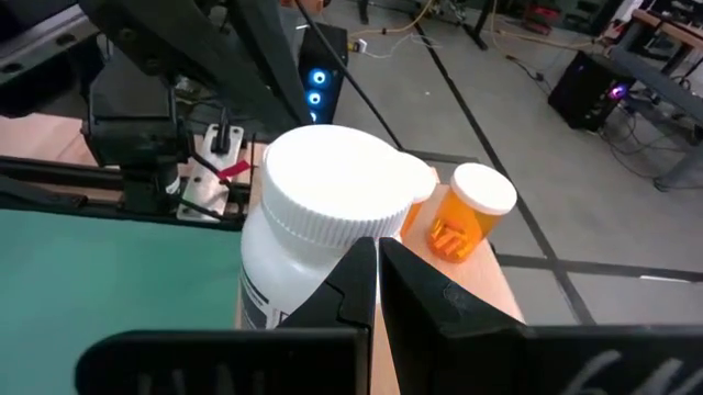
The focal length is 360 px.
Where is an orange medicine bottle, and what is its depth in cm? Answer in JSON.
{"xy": [479, 201], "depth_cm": 23.4}
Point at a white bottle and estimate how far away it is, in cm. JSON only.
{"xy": [337, 192], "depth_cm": 10.4}
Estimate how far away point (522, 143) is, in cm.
273.7
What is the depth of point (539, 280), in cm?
170.1
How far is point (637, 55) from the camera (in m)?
3.149
